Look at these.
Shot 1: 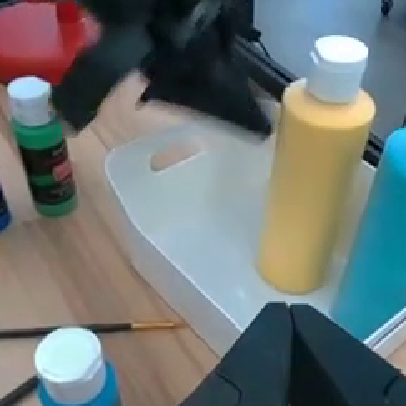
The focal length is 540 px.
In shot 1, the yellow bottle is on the right.
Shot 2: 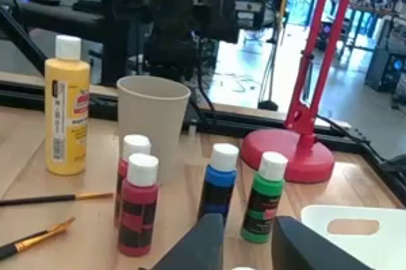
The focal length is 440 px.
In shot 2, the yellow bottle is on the left.
